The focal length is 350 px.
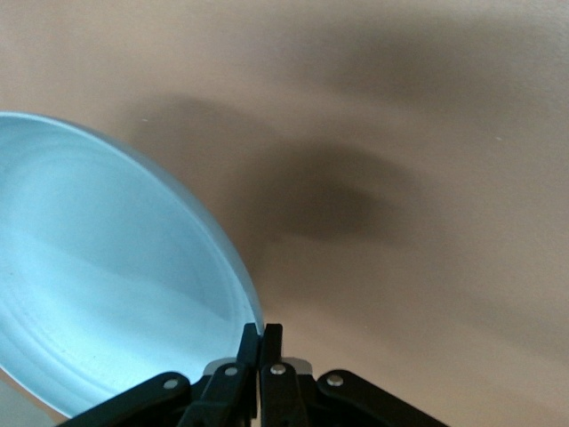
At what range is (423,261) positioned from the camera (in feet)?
0.726

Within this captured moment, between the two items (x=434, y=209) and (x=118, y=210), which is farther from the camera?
(x=434, y=209)

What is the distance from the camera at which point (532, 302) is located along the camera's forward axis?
0.661ft

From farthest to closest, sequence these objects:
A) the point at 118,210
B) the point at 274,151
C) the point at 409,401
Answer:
the point at 409,401 → the point at 274,151 → the point at 118,210

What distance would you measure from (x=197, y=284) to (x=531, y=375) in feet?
0.723

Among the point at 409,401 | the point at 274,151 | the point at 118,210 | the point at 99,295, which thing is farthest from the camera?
the point at 409,401

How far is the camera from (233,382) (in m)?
0.110

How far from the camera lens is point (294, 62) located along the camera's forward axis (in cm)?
20.5

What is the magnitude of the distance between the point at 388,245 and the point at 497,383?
0.123 metres

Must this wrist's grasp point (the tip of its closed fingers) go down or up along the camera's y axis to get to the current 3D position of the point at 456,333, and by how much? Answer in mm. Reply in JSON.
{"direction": "down", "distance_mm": 21}

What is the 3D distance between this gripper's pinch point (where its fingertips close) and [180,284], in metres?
0.053

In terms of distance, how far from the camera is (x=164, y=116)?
26.5 centimetres

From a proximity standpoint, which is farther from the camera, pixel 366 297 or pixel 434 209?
pixel 366 297

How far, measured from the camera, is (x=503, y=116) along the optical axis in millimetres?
170

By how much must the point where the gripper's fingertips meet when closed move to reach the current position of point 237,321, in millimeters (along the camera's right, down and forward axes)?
(-14, -6, 11)

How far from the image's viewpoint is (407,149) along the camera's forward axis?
0.647 feet

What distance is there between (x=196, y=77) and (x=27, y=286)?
0.170m

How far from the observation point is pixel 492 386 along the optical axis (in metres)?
0.237

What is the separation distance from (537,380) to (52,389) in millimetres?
303

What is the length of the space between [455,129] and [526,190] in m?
0.049

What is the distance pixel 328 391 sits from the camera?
104 millimetres

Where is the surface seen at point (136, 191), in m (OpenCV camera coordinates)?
(-0.070, -0.011, 0.160)

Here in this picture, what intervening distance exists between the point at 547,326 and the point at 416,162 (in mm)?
126

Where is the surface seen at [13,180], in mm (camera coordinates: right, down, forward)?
(-137, -17, 170)

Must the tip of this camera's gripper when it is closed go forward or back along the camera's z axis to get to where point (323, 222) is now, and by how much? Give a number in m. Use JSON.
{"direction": "forward", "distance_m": 0.078}

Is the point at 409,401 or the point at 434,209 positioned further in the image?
the point at 409,401

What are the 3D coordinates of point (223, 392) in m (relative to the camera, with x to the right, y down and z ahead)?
(-0.019, 0.053, 0.103)
